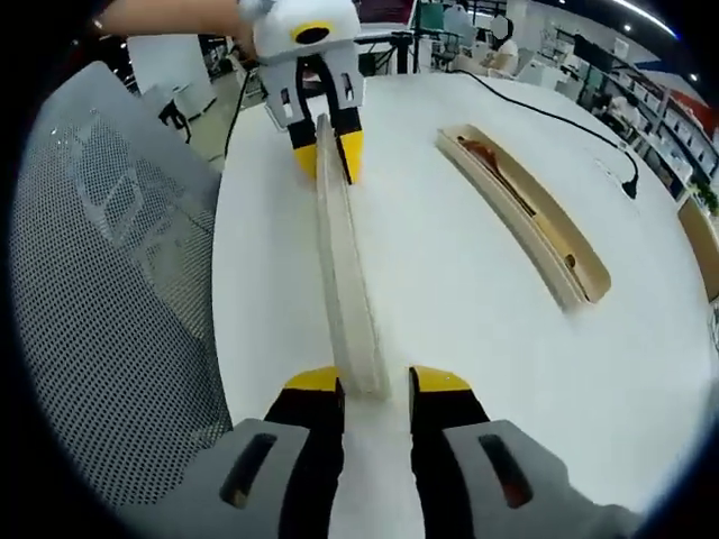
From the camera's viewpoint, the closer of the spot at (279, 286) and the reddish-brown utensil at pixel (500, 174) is the spot at (279, 286).
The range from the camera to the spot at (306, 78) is 17.0 cm.
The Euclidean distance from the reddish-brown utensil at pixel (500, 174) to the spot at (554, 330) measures 15.4 cm.
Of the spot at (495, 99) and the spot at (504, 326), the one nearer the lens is the spot at (504, 326).
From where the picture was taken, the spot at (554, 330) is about 12.8 cm away.
